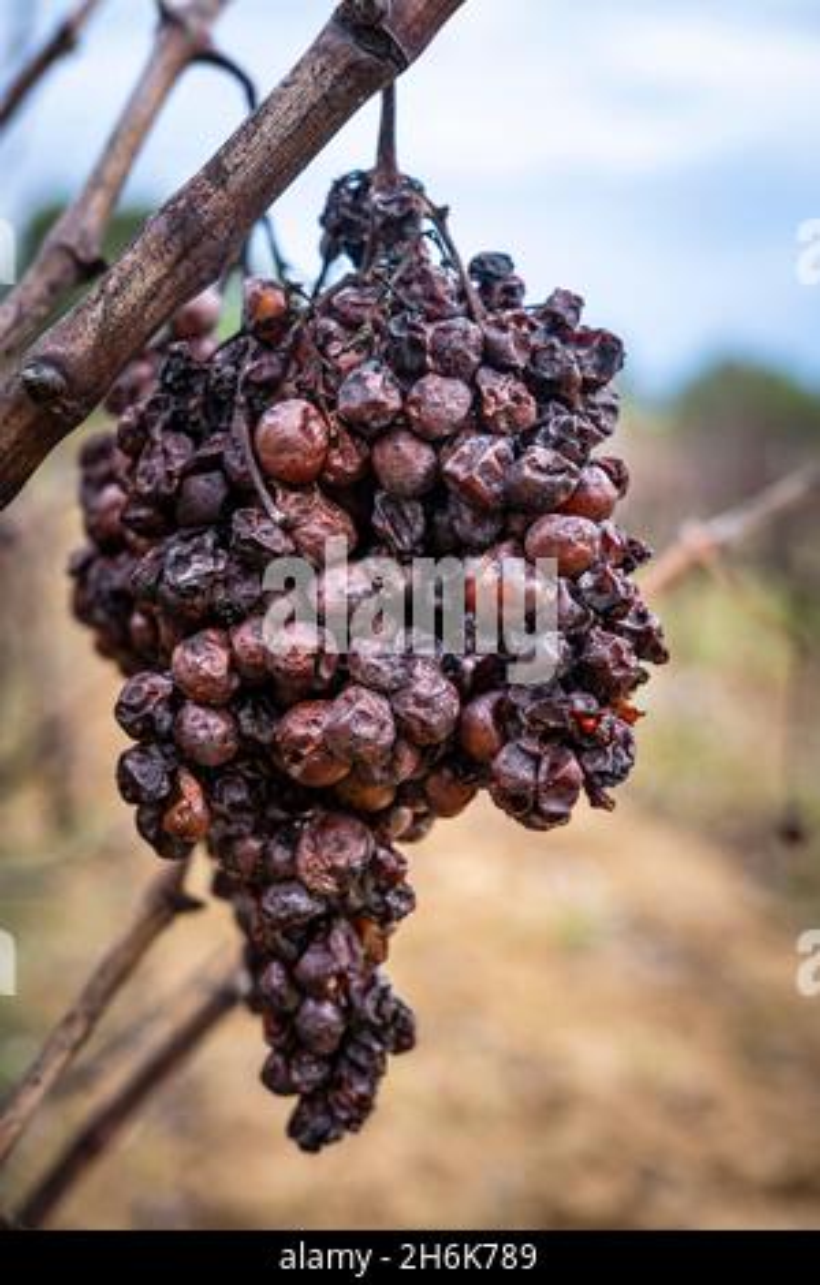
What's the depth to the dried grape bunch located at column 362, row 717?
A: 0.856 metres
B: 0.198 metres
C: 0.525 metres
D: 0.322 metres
D
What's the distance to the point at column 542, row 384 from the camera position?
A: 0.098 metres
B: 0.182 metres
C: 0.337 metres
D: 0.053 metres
C
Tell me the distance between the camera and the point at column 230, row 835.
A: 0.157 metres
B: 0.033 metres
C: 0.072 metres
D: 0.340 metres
D
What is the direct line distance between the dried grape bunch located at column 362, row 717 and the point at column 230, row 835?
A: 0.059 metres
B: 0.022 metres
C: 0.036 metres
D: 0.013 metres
C
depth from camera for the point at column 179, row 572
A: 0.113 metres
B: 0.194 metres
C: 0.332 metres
C
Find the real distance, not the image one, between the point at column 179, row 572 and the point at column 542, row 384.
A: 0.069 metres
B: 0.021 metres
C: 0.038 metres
A
